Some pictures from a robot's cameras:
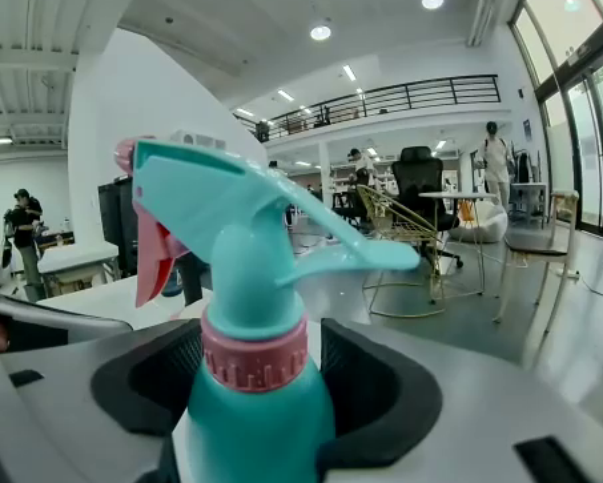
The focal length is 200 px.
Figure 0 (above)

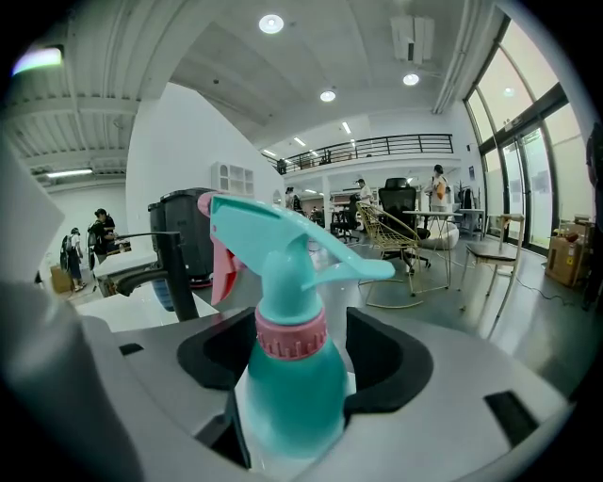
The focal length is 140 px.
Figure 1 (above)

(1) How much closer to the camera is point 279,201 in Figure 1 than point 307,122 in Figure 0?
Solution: 131 centimeters
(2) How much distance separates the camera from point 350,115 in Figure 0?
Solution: 502 centimeters
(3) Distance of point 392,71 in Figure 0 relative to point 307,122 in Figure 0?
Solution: 282 centimeters
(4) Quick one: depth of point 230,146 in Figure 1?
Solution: 267 centimeters
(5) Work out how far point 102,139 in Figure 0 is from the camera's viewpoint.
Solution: 139 centimeters
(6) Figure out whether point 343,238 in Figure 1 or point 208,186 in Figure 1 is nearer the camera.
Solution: point 208,186 in Figure 1
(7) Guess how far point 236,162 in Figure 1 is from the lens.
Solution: 284 centimeters
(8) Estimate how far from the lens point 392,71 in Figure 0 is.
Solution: 411 centimeters
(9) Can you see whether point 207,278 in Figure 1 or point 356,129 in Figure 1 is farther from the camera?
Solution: point 356,129 in Figure 1
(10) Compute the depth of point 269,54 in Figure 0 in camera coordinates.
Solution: 440 centimeters
